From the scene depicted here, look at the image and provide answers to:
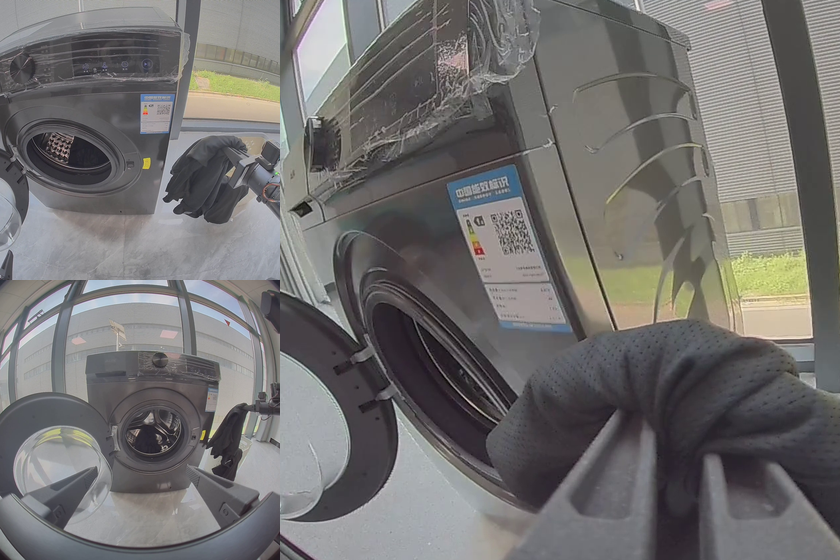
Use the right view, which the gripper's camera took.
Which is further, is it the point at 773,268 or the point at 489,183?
the point at 773,268

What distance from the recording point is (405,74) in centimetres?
20.9

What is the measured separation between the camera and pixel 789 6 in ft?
1.21

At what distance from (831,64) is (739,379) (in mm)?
713

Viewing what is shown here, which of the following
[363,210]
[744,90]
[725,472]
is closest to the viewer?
[725,472]

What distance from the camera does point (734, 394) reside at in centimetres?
7.0

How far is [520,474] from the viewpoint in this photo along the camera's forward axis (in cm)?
10.5

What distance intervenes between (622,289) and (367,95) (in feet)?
0.85

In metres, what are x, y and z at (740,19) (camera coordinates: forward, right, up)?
(0.501, 0.339, 0.527)

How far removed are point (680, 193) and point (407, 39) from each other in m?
0.30

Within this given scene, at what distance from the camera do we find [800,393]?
0.07 metres

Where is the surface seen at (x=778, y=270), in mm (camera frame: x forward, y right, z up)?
(730, 519, 7)

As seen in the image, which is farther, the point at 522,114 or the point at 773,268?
the point at 773,268

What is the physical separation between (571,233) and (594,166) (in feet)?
0.18

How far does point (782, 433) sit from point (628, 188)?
9.06 inches

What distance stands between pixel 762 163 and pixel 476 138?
0.66 meters

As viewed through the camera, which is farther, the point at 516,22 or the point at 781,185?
the point at 781,185

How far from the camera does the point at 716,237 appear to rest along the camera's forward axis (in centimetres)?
45.9

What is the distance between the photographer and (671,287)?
0.33m

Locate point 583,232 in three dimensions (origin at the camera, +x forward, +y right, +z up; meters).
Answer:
(0.224, 0.015, 0.031)

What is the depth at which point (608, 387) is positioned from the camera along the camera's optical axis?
0.289ft

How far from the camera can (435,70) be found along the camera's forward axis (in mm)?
186

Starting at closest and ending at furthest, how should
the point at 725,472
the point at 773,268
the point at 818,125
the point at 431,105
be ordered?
the point at 725,472 < the point at 431,105 < the point at 818,125 < the point at 773,268
